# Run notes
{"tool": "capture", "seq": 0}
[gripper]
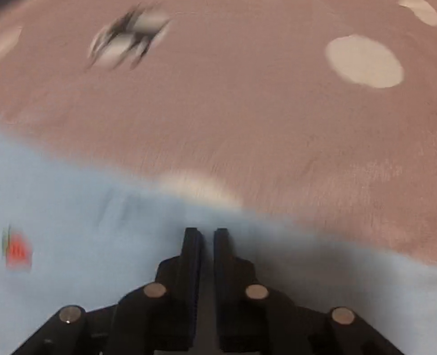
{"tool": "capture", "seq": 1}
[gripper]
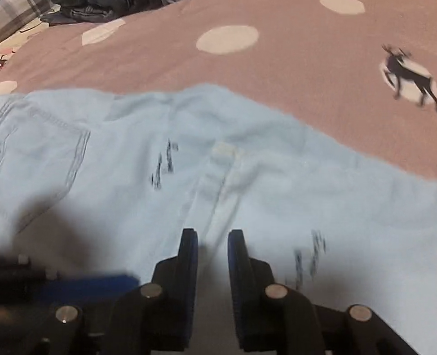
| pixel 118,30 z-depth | 0.329m |
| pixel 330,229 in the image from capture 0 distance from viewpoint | 0.111m |
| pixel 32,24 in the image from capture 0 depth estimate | 0.214m |
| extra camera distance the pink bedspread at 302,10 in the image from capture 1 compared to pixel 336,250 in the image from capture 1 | 0.164m |
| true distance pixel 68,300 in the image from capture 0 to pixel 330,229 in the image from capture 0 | 0.115m |
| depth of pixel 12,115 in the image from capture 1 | 0.213m |
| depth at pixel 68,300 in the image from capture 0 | 0.093m |
